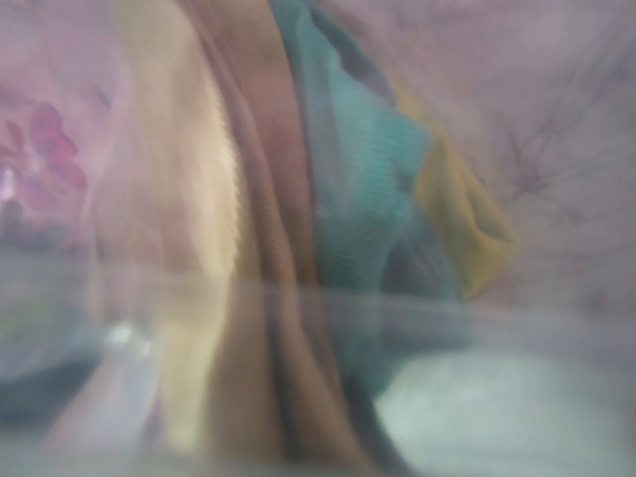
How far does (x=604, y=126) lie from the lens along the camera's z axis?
0.279ft

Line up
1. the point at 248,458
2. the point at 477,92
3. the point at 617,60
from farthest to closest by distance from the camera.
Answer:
1. the point at 477,92
2. the point at 617,60
3. the point at 248,458

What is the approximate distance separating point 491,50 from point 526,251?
7.2 centimetres

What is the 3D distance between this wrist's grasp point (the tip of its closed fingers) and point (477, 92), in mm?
122

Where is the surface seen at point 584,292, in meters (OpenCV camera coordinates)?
(0.088, 0.017, 0.092)

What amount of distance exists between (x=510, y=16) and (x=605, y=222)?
0.074m

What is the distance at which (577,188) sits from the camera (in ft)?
0.297

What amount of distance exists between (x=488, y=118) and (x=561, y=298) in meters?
0.066

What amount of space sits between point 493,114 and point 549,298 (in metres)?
0.066

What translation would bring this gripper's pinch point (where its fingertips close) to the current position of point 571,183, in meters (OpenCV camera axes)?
(0.087, -0.066, -0.005)

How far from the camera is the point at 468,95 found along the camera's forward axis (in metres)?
0.108

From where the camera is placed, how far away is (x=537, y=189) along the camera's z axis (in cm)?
9.8

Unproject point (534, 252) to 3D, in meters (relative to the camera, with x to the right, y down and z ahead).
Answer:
(0.078, 0.005, 0.100)

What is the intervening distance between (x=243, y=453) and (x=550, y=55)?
0.143m

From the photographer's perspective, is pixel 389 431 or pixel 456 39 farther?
pixel 456 39

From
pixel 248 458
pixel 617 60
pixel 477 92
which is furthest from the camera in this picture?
pixel 477 92

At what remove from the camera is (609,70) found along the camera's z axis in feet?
0.272

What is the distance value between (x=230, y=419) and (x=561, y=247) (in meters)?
0.115

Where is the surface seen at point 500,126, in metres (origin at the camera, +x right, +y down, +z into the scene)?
(0.069, -0.040, 0.103)

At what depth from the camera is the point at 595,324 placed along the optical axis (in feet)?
0.297

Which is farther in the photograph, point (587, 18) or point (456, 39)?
point (456, 39)

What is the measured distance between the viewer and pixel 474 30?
105 millimetres

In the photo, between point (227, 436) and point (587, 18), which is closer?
point (227, 436)

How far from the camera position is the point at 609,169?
8.5 centimetres

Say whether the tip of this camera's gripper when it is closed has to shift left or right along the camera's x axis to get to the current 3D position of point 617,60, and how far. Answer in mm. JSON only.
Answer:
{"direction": "right", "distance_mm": 92}

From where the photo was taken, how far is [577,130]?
0.089 metres
